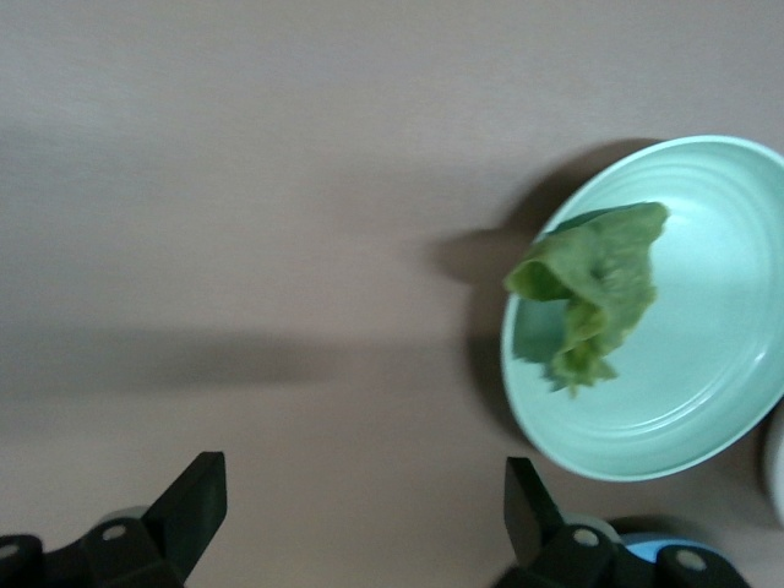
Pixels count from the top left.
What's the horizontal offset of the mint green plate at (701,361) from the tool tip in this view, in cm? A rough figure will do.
20 cm right.
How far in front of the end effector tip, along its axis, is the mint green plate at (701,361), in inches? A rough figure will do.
5 in.
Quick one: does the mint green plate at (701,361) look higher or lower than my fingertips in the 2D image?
Higher.
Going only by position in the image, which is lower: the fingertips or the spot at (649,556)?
The spot at (649,556).
